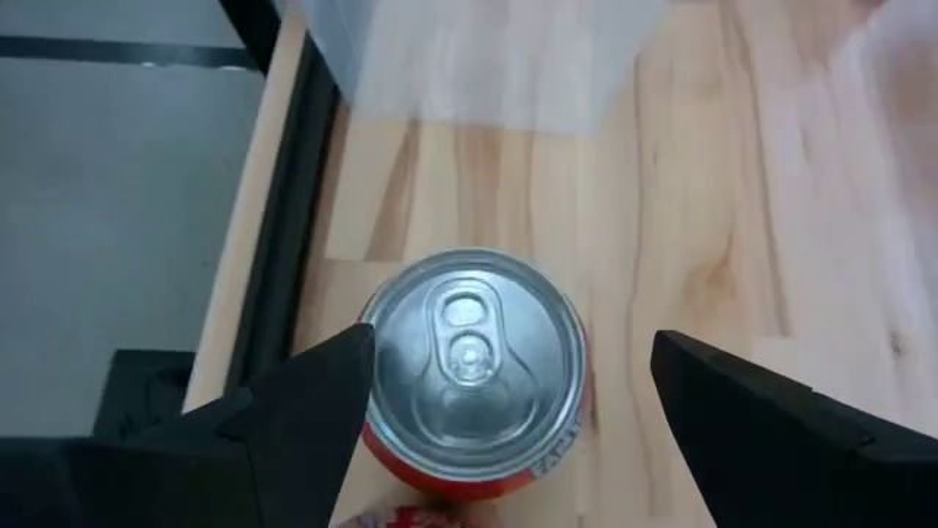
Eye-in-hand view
Operator: What move in the gripper's own frame would carry the fingertips to the can @ (477, 404) in millimeters? Tell me briefly.
Robot: You'd move 9 mm to the left, 11 mm down and 5 mm back.
